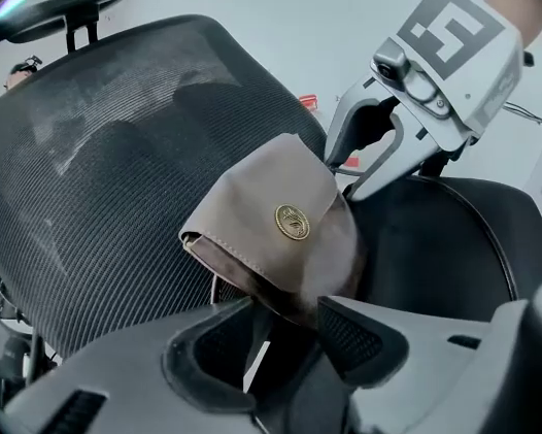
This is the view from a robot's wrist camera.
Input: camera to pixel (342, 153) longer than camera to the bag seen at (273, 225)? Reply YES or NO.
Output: YES
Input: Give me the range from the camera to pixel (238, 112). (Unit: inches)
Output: 7.3 inches
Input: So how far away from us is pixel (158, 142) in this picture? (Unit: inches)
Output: 5.0 inches
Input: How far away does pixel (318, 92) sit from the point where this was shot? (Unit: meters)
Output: 0.769 meters
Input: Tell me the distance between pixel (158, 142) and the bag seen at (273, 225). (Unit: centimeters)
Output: 13.8 centimeters
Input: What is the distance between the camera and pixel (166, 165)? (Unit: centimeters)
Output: 12.9 centimeters
